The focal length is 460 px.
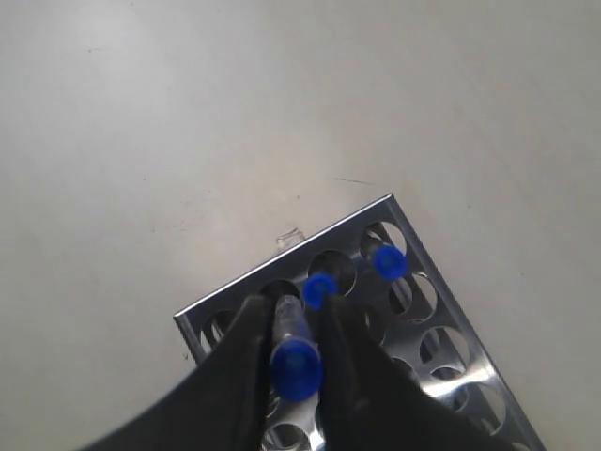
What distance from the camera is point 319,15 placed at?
1.054 feet

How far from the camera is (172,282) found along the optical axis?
28.2 cm

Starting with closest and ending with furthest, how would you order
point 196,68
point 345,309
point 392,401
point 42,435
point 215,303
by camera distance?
1. point 392,401
2. point 345,309
3. point 215,303
4. point 42,435
5. point 196,68

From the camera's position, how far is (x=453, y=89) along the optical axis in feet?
1.031

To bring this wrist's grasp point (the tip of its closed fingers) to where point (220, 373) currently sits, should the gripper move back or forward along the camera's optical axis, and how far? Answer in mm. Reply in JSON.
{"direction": "back", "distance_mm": 40}

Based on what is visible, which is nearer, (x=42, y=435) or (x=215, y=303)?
(x=215, y=303)

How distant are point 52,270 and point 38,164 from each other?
67 mm

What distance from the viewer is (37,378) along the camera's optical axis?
0.269 meters

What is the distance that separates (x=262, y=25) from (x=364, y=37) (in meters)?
0.071

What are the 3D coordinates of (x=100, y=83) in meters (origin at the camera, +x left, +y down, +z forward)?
(0.130, -0.080, 0.305)

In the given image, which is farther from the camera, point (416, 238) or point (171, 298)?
point (171, 298)

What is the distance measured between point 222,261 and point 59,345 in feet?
0.342

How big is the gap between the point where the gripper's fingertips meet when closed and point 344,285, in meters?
0.083

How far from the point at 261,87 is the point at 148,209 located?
0.355 feet

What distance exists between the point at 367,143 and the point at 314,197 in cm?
5.1

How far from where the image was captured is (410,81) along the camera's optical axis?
0.314m

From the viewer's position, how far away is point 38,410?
26.6cm

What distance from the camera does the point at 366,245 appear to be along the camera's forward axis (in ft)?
0.666

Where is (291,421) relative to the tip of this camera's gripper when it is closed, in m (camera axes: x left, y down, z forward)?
(0.003, 0.055, 0.068)

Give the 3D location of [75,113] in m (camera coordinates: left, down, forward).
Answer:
(0.144, -0.059, 0.300)

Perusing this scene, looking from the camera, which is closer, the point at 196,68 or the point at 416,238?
the point at 416,238

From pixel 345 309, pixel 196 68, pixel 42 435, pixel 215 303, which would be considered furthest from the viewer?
pixel 196 68

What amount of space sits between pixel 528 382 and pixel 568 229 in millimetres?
99

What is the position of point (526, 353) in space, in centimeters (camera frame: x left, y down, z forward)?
(-13.8, 9.0, 28.3)

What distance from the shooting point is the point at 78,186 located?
0.955 ft

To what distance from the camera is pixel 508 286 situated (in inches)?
11.44

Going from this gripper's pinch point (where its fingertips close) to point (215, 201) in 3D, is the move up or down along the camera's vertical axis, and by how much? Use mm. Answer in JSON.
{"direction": "up", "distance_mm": 34}
